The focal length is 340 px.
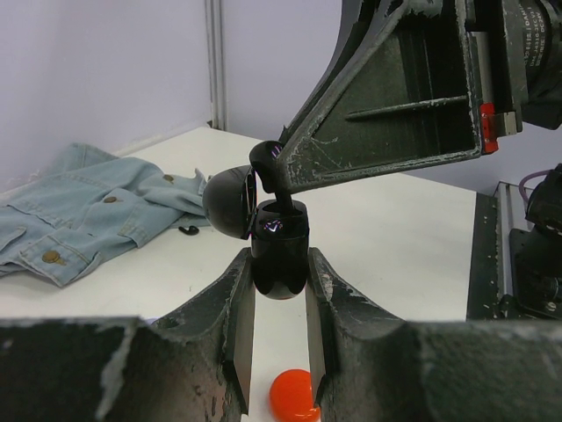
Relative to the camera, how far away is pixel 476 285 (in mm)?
460

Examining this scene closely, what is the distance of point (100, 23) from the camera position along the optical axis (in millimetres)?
617

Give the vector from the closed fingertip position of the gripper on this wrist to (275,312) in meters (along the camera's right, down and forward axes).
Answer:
(-0.010, 0.098, 0.243)

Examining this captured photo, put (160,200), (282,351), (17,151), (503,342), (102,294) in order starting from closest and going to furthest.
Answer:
1. (503,342)
2. (282,351)
3. (102,294)
4. (160,200)
5. (17,151)

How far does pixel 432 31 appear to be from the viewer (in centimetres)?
13.6

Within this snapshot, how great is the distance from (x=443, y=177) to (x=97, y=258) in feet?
2.32

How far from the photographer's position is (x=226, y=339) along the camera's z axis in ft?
0.23

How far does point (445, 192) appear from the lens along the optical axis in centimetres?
68.1

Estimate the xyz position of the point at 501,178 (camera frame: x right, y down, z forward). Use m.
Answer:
(0.461, -0.067, 0.726)

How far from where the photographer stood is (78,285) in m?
0.41

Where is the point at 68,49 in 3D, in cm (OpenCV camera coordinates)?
(-37.5, -27.6, 58.2)

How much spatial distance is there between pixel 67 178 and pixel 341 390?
640 millimetres

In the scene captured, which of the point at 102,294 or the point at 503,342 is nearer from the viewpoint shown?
the point at 503,342

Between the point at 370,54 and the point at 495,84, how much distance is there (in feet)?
0.18

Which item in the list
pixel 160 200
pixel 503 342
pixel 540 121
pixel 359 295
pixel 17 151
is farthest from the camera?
pixel 17 151

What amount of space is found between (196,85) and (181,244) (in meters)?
0.55

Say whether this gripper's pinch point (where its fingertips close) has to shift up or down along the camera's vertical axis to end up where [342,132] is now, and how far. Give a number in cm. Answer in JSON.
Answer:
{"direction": "up", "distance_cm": 4.8}

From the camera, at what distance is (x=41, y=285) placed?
15.92 inches

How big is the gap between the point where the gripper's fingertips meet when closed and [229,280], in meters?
0.05

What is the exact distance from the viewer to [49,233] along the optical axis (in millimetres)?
445

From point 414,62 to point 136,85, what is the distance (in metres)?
0.72

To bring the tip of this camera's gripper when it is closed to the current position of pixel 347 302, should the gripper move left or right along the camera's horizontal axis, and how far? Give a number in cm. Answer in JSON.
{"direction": "right", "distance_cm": 1.8}

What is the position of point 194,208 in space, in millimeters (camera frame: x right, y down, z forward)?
(-137, -2, 511)

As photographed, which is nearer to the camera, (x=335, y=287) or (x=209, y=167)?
(x=335, y=287)

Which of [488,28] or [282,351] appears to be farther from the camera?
[282,351]

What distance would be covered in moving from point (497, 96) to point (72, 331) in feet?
0.52

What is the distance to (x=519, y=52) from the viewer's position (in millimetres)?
133
